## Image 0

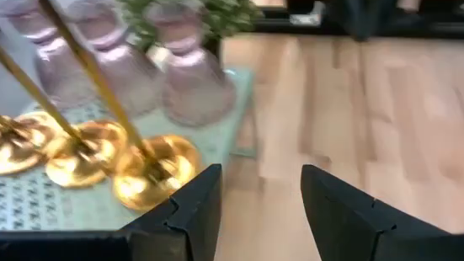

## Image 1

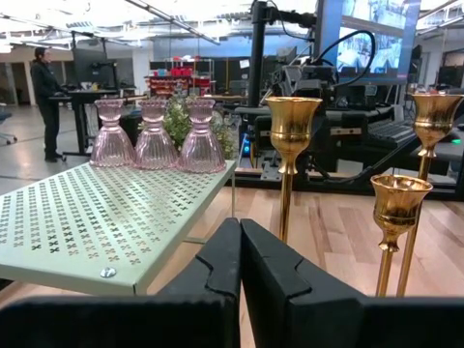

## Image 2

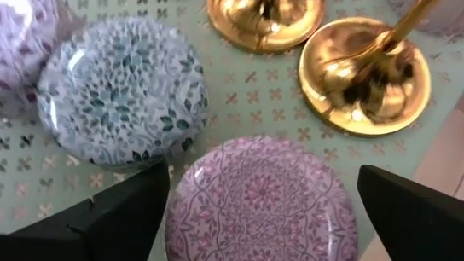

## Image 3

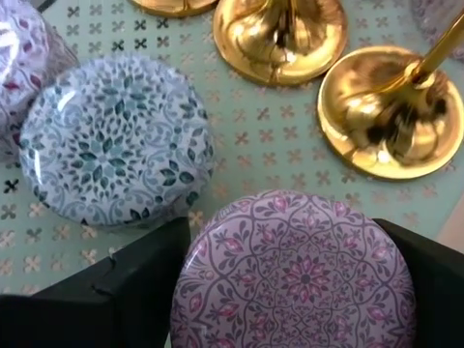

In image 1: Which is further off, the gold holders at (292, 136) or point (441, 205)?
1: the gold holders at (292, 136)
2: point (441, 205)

2: point (441, 205)

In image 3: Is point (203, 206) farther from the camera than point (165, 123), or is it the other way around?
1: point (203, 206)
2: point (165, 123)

1: point (203, 206)

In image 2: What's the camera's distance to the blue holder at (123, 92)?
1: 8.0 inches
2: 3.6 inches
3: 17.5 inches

2: 3.6 inches

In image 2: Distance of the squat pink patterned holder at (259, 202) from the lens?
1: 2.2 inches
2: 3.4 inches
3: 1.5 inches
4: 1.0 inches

2: 3.4 inches

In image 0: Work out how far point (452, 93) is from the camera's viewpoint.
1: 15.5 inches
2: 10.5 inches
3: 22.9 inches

1: 15.5 inches

